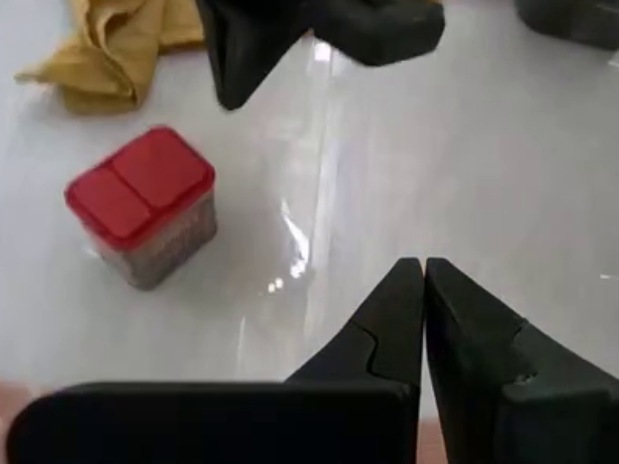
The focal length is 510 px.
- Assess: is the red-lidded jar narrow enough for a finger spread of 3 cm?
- No
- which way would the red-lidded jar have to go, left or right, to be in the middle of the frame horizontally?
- Right
